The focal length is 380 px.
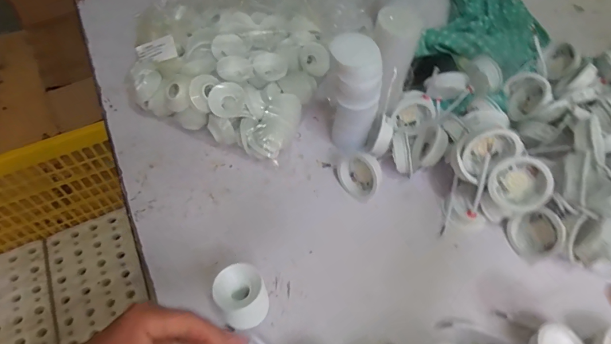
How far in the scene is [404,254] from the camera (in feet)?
1.774

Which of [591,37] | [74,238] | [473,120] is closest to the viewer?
[473,120]

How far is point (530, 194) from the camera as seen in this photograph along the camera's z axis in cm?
50.4

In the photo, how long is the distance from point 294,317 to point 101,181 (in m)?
1.006

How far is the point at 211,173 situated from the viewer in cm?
61.2

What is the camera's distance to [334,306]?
506mm

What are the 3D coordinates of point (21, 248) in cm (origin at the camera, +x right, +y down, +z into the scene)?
(-92.9, 25.0, 125.9)

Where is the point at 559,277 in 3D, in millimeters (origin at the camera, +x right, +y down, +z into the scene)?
(338, 140, 512)

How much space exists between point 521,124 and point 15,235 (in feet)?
4.762

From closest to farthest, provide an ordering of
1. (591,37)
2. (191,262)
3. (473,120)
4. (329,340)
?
(329,340)
(191,262)
(473,120)
(591,37)

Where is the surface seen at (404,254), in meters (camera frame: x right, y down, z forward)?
(0.139, 0.116, 0.541)

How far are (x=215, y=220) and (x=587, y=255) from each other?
0.507 meters

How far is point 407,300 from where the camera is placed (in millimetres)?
509

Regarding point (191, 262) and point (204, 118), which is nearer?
point (191, 262)

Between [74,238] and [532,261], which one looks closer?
[532,261]

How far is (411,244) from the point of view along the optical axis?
548 millimetres

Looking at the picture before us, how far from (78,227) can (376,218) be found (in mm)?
1155

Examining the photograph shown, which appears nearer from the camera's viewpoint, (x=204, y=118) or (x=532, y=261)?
(x=532, y=261)

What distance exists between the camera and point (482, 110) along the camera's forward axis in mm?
590

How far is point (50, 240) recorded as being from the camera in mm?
1282

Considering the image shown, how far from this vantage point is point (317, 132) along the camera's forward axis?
66.5cm

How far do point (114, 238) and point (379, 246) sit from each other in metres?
1.073

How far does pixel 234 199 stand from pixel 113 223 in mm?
930
